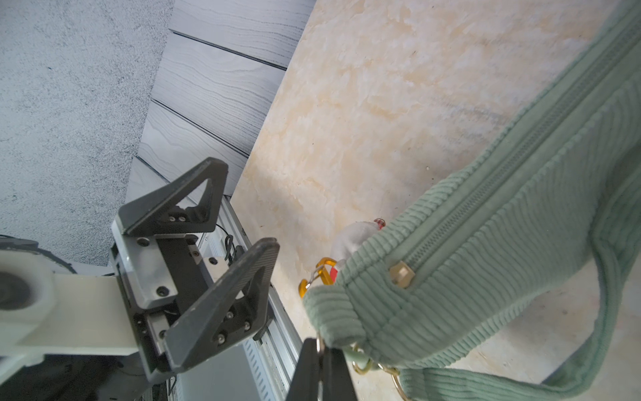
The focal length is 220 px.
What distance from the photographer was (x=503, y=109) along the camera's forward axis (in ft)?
0.729

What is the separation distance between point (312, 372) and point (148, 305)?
4.53 inches

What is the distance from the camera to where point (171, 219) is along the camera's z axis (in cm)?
16.5

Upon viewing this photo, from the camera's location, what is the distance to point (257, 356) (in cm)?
41.9

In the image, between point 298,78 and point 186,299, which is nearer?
point 186,299

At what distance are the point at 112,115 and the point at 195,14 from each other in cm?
26.3

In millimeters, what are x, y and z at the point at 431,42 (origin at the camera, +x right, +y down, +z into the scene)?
(145, -204, 286)

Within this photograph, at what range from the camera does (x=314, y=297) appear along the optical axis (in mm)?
86

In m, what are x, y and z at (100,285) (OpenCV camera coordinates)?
(-0.135, 0.041, 0.140)

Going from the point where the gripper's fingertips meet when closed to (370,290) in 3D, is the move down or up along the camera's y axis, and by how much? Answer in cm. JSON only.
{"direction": "up", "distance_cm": 2.1}

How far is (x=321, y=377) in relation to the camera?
7.4 centimetres

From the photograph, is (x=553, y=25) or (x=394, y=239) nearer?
(x=394, y=239)

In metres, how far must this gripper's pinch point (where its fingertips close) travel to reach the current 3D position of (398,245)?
0.052

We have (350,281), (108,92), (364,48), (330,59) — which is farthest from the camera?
(108,92)

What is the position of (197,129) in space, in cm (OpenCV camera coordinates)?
(-29.2, -19.2, 54.8)

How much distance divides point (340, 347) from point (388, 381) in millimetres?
233

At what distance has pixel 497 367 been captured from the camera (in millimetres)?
195

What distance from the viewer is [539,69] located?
0.683ft

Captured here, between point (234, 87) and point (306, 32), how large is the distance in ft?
0.652

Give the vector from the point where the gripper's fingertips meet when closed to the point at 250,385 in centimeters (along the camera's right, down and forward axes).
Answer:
(-12.8, 25.4, 33.2)

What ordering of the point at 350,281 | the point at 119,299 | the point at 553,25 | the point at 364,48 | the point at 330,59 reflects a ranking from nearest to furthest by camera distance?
the point at 350,281, the point at 119,299, the point at 553,25, the point at 364,48, the point at 330,59

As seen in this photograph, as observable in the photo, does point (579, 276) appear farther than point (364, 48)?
No

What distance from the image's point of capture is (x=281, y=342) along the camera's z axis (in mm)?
386

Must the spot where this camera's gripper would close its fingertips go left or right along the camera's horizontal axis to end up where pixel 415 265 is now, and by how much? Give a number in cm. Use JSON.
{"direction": "right", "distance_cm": 4.2}

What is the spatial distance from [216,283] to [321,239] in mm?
246

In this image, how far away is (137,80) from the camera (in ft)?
1.532

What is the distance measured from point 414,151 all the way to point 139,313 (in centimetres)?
29.9
